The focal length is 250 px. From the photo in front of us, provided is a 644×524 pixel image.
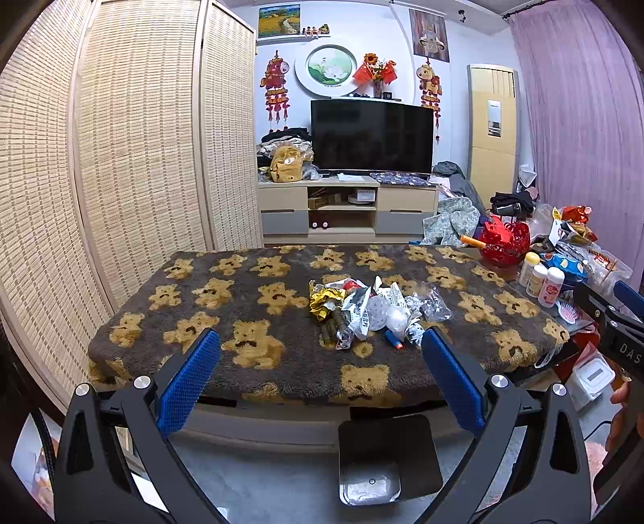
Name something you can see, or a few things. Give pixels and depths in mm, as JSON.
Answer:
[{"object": "black bin", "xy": [387, 443], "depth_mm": 376}]

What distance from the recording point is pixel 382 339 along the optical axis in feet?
1.427

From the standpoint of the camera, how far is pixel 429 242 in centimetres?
176.4

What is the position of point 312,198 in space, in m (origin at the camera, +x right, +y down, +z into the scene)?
(-0.081, -0.452, 1.794)

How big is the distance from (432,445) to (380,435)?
112 millimetres

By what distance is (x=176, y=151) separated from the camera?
70.5 cm

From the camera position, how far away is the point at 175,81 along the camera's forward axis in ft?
1.919

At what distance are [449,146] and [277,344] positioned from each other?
95.04 inches

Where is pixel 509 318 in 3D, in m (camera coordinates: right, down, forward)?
(0.436, 0.137, 0.448)

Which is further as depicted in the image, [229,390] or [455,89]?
[455,89]

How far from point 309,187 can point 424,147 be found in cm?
111.3

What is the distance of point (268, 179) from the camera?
1.786 m

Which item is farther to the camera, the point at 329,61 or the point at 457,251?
the point at 329,61

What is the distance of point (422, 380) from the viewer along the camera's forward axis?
351mm

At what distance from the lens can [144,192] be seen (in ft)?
2.162

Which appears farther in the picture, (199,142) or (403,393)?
(199,142)

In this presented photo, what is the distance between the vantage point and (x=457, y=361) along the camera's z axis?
79 millimetres

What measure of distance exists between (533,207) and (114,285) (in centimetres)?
263.7
